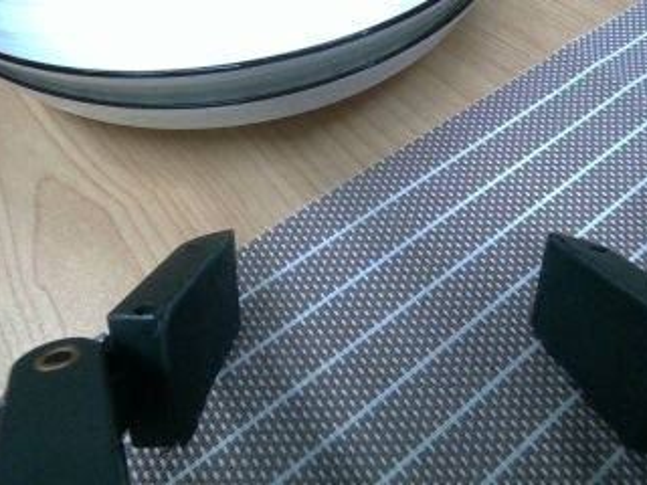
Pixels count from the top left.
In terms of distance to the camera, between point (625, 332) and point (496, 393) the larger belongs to point (496, 393).
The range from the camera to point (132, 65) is 4 inches.
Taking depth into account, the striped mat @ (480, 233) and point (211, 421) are 3 inches apart.
